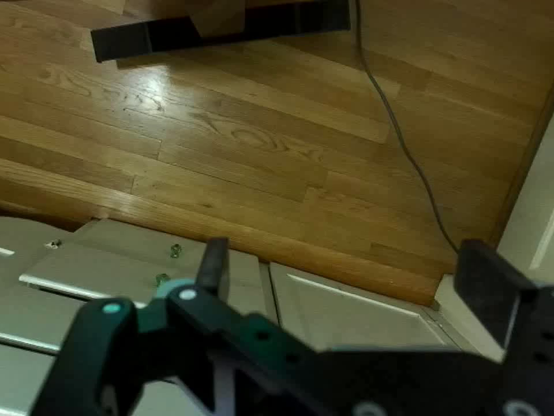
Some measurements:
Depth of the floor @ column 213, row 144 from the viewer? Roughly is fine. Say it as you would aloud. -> forty-seven inches
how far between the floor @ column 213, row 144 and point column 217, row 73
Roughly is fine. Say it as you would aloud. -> eight inches
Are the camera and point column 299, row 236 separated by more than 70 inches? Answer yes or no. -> no
